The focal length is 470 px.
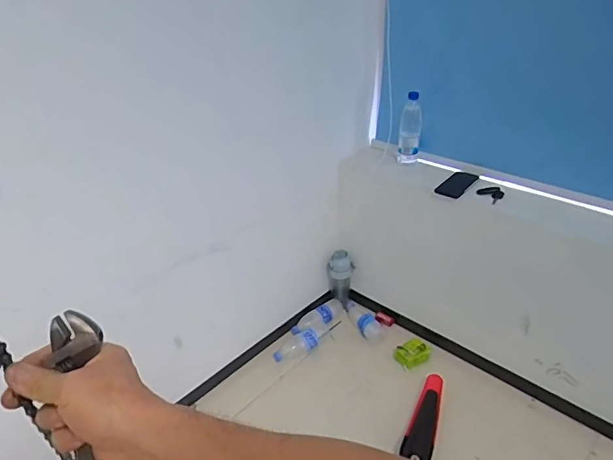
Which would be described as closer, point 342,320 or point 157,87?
point 157,87

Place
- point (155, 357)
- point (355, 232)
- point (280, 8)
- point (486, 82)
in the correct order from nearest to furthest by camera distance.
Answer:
point (486, 82), point (155, 357), point (280, 8), point (355, 232)

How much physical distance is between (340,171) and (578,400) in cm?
96.5

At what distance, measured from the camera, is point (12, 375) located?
382 millimetres

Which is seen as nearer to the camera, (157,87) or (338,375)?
(157,87)

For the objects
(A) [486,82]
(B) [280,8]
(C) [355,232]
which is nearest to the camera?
(A) [486,82]

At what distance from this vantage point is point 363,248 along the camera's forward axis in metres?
1.652

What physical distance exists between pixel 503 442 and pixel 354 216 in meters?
0.788

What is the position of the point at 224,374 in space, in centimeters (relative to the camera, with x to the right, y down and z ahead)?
(-24.6, 43.4, 141.8)

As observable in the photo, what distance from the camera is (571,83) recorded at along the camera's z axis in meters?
0.799

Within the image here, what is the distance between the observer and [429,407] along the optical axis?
1345 millimetres

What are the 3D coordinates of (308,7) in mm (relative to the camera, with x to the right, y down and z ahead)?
(5, -662, 1409)

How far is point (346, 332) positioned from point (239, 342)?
380mm

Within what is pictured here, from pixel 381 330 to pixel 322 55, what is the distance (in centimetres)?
90.7

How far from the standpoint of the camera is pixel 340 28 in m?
1.420

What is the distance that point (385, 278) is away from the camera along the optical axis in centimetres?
167.8

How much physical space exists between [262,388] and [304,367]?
153mm

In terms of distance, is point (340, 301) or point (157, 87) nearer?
point (157, 87)

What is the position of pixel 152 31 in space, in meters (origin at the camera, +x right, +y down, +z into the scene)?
(-0.453, -0.586, 1.394)

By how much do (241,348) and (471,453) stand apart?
2.306 feet

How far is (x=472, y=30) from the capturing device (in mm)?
1081

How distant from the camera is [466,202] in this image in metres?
1.285

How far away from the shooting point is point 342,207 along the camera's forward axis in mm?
1611
